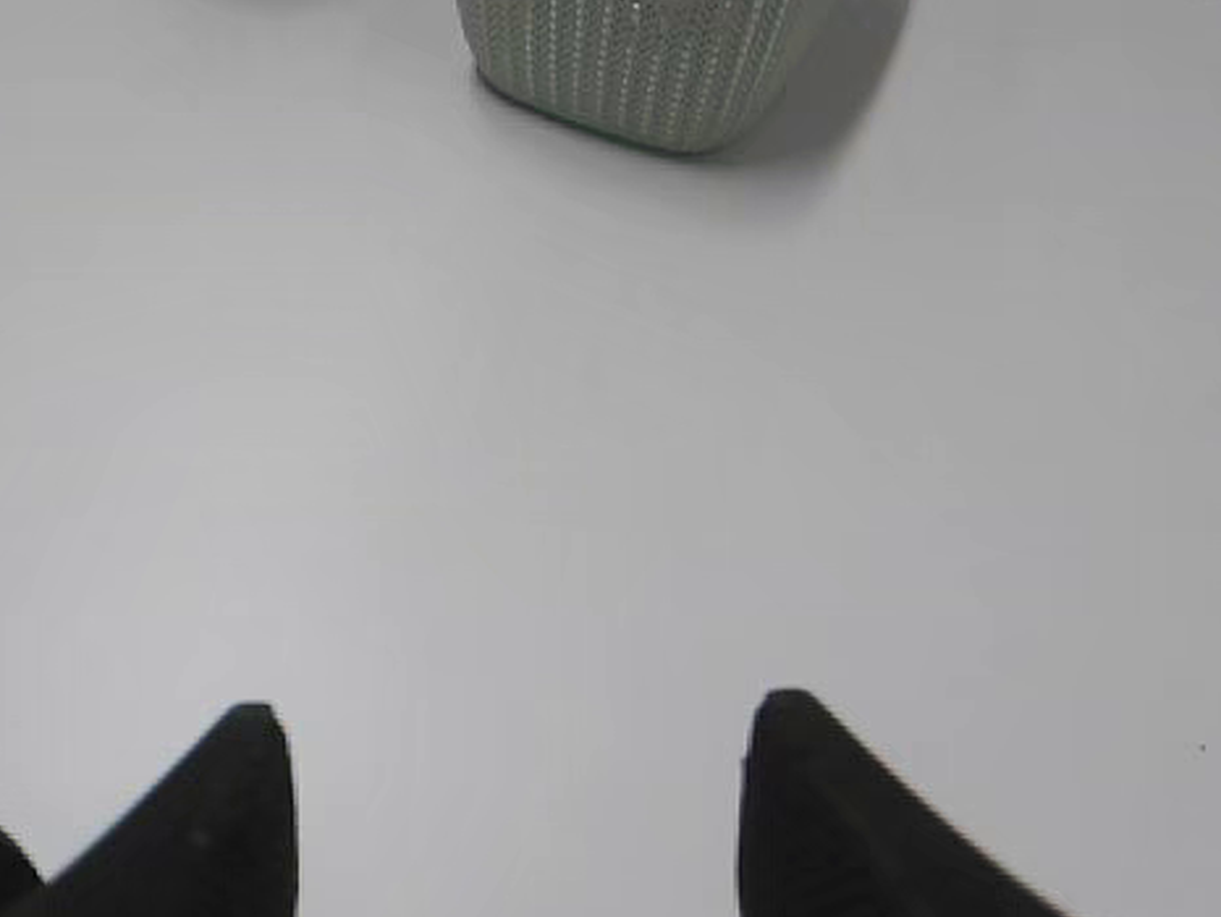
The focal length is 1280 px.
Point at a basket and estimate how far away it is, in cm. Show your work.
Pixel: (666, 48)
Edge pixels: (472, 48), (805, 48)
Span in pixels = 805 − 472 = 333 px
Actual span ≈ 12.9 cm
Depth = focal length × actual span ÷ span in pixels = 1280 × 12.9 ÷ 333 = 49.6 cm
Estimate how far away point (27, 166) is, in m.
0.482
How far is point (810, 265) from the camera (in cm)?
48.3
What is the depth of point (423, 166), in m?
0.500
